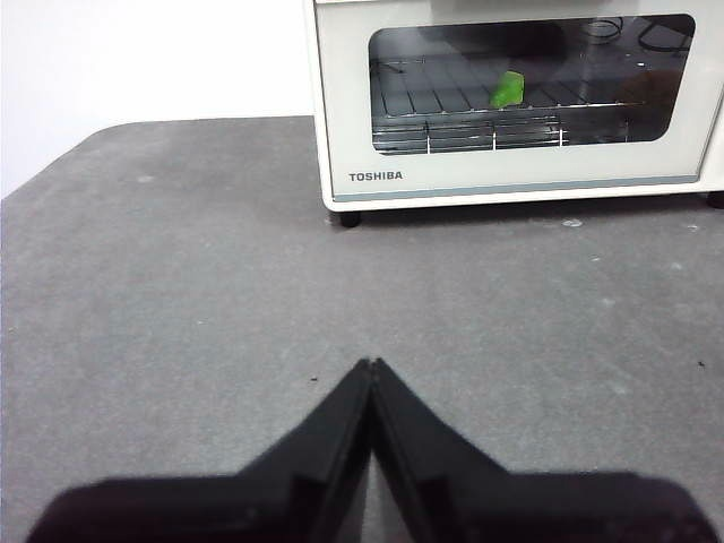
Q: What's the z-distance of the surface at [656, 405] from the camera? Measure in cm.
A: 26.7cm
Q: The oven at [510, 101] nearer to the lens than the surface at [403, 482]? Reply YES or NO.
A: NO
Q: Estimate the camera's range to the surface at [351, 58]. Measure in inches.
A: 13.7in
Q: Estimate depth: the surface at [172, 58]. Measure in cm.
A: 69.7cm
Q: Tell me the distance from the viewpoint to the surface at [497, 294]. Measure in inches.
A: 13.8in
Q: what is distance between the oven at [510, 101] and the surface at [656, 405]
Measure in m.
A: 0.228m
